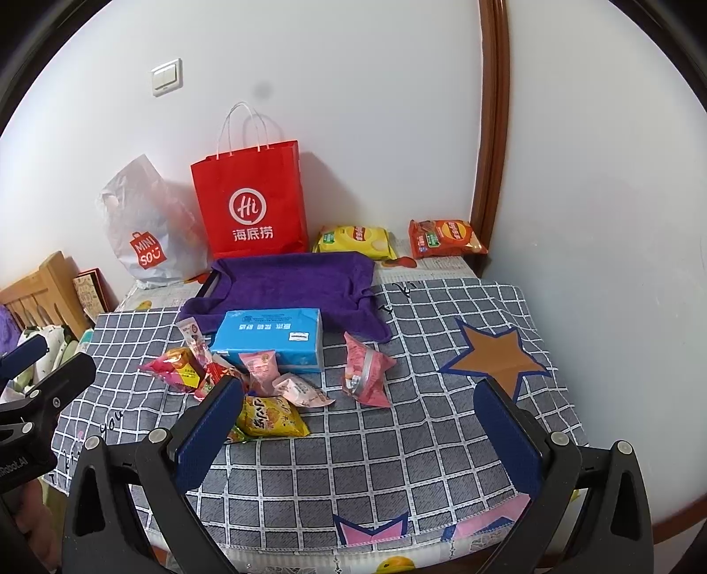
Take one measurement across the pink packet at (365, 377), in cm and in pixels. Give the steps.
Real span: about 7.3 cm
Opposite edges: (362, 404), (370, 347)
Span in the image = sqrt((370 - 362)^2 + (404 - 347)^2) = 58 px
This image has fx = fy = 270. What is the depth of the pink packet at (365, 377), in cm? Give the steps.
Distance from the camera = focal length * real span / span in the image = 270 * 7.3 / 58 = 34.0 cm
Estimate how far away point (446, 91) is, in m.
0.48
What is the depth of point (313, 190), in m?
0.62
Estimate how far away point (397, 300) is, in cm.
49.7
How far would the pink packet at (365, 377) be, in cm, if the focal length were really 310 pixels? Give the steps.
Distance from the camera = focal length * real span / span in the image = 310 * 7.3 / 58 = 39.0 cm
